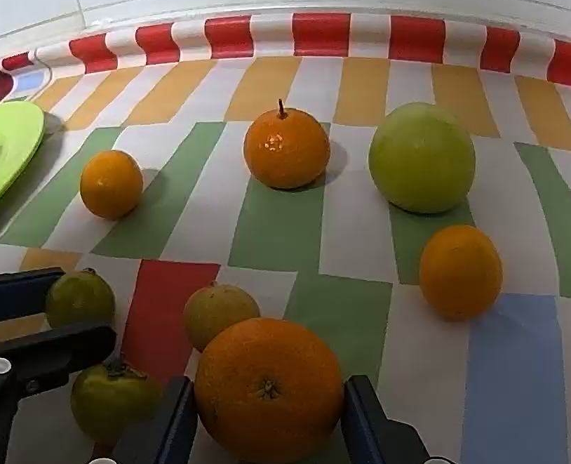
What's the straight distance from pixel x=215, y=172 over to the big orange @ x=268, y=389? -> 14.8 cm
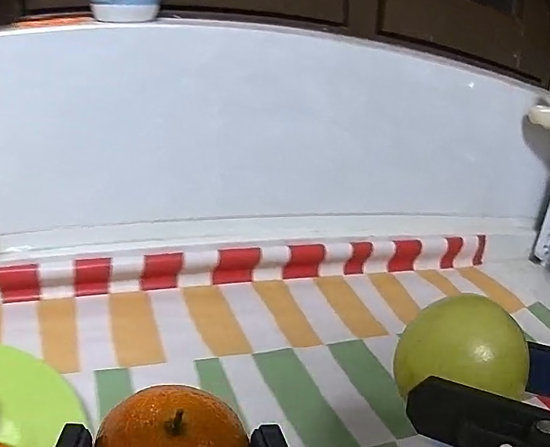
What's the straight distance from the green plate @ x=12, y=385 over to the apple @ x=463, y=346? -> 28.9 cm
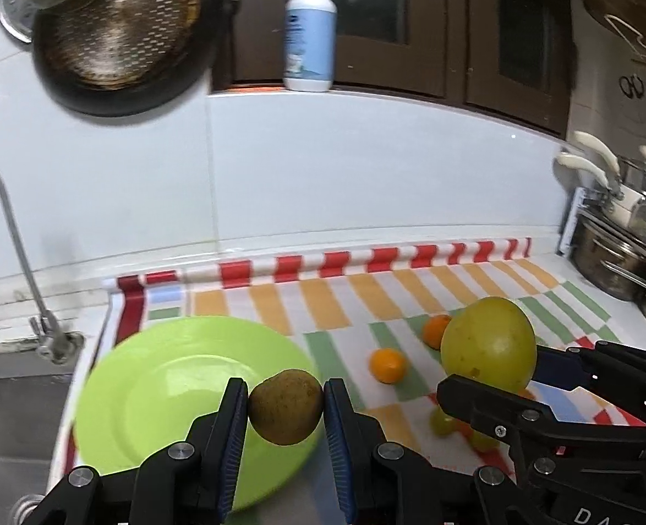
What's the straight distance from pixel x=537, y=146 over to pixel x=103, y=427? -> 75.4 cm
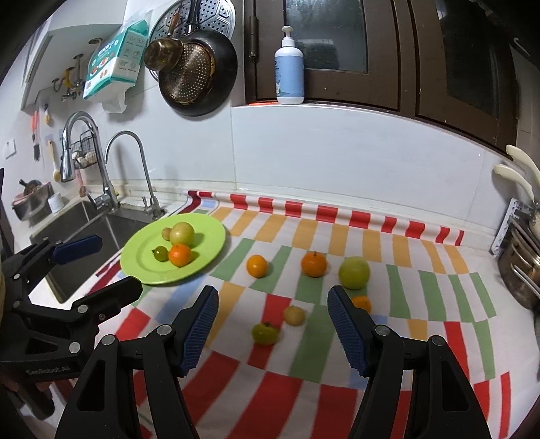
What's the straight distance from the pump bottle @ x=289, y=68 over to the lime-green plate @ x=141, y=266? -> 47.6 cm
